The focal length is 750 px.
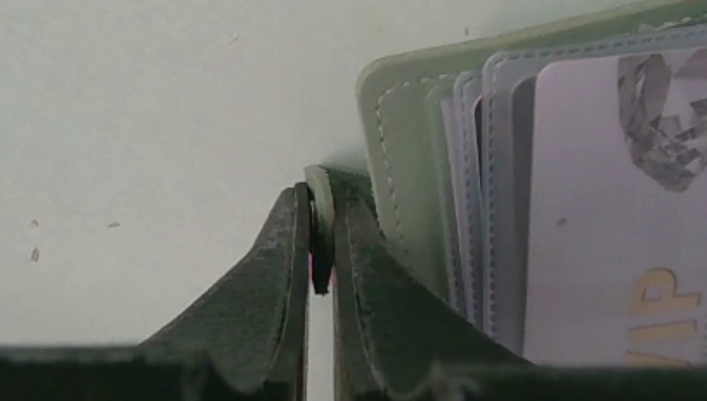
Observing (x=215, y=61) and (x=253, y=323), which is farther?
(x=215, y=61)

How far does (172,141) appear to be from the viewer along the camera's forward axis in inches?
6.14

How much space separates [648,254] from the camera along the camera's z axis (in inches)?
4.92

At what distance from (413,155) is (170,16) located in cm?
5.4

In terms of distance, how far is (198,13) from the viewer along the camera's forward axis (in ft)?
0.461

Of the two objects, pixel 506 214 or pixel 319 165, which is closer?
pixel 506 214

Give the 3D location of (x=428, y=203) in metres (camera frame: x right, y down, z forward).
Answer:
(0.013, 0.000, 0.136)

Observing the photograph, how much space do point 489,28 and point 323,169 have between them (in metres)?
0.044

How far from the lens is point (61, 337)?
0.625 feet

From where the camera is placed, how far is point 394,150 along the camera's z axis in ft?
0.450

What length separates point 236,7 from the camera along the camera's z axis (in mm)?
139

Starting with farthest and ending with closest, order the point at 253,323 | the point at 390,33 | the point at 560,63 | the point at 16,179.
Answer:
the point at 16,179, the point at 390,33, the point at 560,63, the point at 253,323

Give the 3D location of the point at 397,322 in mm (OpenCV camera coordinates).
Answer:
(5, 13, 84)

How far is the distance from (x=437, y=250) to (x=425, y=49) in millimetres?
37

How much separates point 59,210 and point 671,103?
131mm

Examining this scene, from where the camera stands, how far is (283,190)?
14.1cm

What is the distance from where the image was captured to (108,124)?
6.19 inches

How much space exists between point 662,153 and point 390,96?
0.155 ft

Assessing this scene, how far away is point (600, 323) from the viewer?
0.132m

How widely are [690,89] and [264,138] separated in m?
0.079

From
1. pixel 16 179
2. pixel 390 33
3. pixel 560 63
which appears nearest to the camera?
pixel 560 63

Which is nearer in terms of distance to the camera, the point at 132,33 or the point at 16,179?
the point at 132,33

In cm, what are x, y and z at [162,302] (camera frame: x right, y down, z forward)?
(-4.5, 2.4, 17.8)
